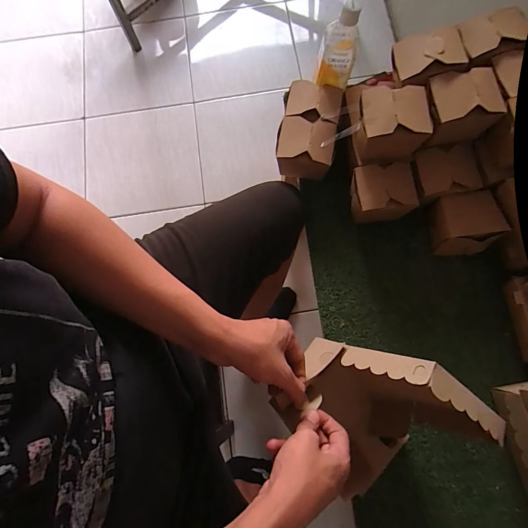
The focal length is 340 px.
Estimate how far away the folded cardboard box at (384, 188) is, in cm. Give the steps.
Edges: (350, 192), (416, 192)
True size ≈ 12.0 cm
Size in the image = 416 − 350 = 66 px
Depth = focal length × true size ÷ size in the image = 340 × 12.0 ÷ 66 = 61.8 cm
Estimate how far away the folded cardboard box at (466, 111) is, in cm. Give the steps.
Edges: (430, 107), (507, 108)
True size ≈ 12.5 cm
Size in the image = √((507 − 430)² + (108 − 107)²) = 77 px
Depth = focal length × true size ÷ size in the image = 340 × 12.5 ÷ 77 = 55.2 cm
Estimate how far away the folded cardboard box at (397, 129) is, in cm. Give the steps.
Edges: (353, 134), (431, 134)
True size ≈ 12.8 cm
Size in the image = 431 − 353 = 78 px
Depth = focal length × true size ÷ size in the image = 340 × 12.8 ÷ 78 = 55.8 cm
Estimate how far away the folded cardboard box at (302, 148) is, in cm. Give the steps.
Edges: (300, 115), (300, 178)
True size ≈ 11.6 cm
Size in the image = 178 − 115 = 63 px
Depth = focal length × true size ÷ size in the image = 340 × 11.6 ÷ 63 = 62.6 cm
